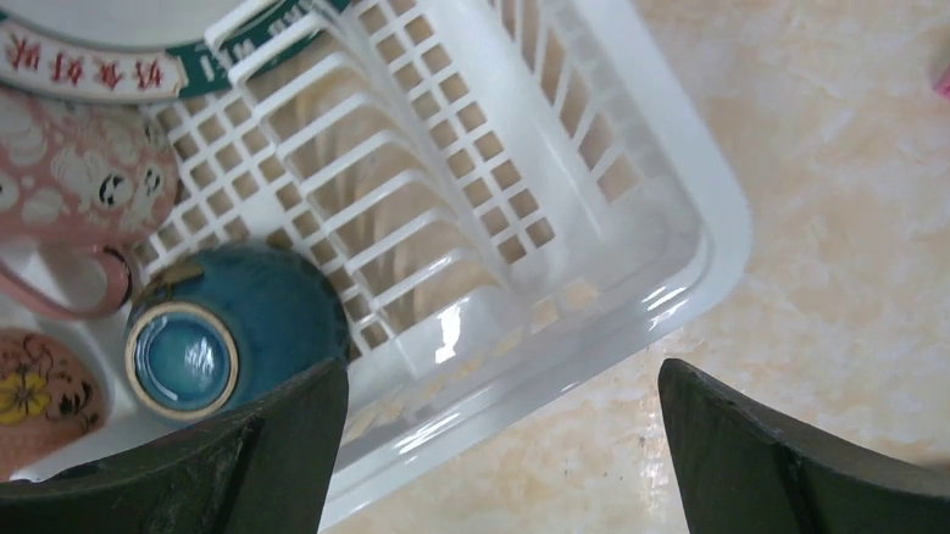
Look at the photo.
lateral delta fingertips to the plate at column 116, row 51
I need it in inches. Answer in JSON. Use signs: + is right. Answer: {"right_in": -7.6}
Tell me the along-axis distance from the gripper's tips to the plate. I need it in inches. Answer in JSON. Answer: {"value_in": 7.0}
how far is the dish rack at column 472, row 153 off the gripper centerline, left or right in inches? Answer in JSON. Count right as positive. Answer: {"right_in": -0.9}
